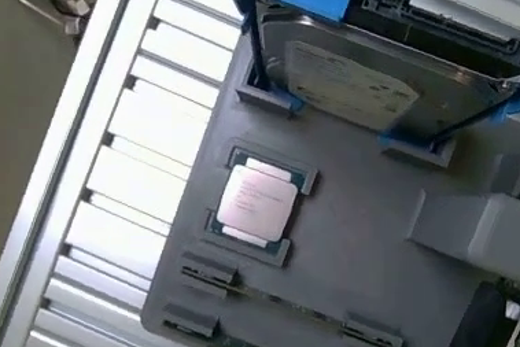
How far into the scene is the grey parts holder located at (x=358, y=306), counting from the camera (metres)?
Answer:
0.345 metres
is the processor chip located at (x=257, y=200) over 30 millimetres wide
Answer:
Yes
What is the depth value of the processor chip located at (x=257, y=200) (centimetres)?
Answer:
32.8 centimetres
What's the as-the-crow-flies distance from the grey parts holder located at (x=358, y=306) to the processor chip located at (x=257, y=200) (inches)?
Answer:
3.7 inches
